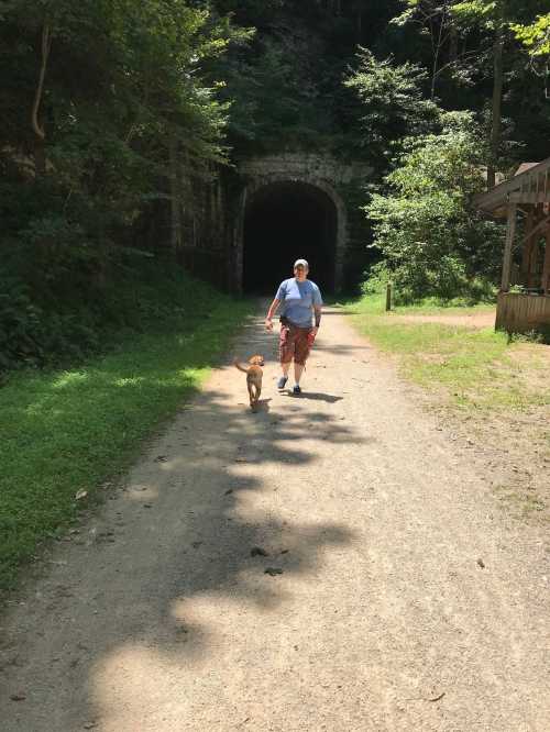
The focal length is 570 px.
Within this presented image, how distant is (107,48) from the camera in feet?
38.4

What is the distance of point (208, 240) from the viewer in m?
25.2

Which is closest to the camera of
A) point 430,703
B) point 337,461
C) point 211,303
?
point 430,703

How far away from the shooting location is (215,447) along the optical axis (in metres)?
5.87

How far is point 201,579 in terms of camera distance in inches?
136

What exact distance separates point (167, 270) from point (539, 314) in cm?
1156

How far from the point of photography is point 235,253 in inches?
1109

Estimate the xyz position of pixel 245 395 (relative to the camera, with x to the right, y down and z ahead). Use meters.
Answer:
(-0.41, 0.41, 8.09)

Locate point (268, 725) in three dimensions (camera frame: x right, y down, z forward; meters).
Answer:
(-0.03, 1.50, 2.40)

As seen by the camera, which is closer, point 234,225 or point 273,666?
point 273,666

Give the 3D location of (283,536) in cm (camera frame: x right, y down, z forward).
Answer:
(6, 119, 400)

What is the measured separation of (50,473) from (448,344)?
362 inches

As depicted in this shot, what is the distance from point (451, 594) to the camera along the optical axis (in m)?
3.35

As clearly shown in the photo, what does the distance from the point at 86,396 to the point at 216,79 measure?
21011 mm

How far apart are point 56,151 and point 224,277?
16551 millimetres

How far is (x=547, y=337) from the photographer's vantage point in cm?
1247

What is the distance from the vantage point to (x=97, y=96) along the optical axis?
41.3ft

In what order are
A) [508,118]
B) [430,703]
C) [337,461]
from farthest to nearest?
[508,118] > [337,461] > [430,703]

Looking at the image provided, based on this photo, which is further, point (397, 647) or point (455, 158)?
point (455, 158)

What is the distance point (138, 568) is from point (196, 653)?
0.93 m

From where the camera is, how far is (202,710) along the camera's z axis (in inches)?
97.0

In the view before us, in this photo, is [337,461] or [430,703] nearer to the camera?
[430,703]

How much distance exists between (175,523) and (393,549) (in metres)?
1.56
